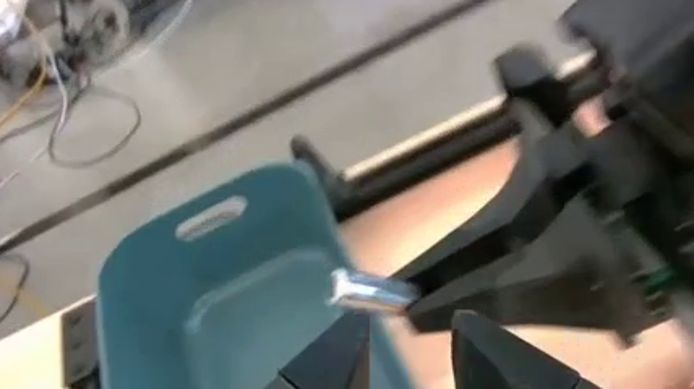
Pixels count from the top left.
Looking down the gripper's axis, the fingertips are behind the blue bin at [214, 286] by 25 centimetres.
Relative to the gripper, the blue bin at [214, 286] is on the left.
